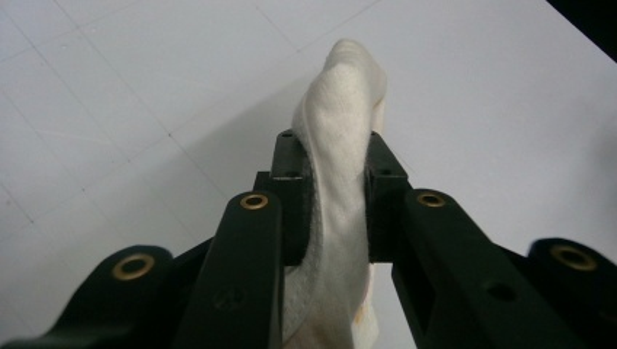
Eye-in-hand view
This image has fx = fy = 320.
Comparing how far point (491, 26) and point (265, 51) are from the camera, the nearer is point (265, 51).
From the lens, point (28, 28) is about 20.9 cm away.
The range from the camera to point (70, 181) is 18.7 cm.
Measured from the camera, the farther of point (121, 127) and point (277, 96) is point (277, 96).
